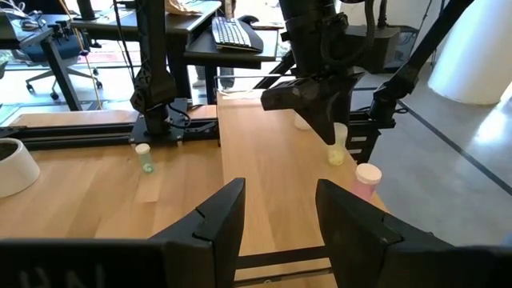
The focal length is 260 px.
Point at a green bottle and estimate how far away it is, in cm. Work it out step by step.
Location: (145, 157)
Edge pixels: (140, 143), (150, 172)
Size in the image = sqrt((150 - 140)**2 + (172 - 143)**2) = 31 px
Real size ~ 6.8 cm
Distance = focal length * real size / size in the image = 260 * 6.8 / 31 = 57.0 cm
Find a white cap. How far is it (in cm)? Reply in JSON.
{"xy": [367, 180], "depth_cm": 27.5}
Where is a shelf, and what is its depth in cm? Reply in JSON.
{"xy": [272, 152], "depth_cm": 40.1}
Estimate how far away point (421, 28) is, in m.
3.279
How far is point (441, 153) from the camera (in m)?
2.038
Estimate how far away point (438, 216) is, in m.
1.527
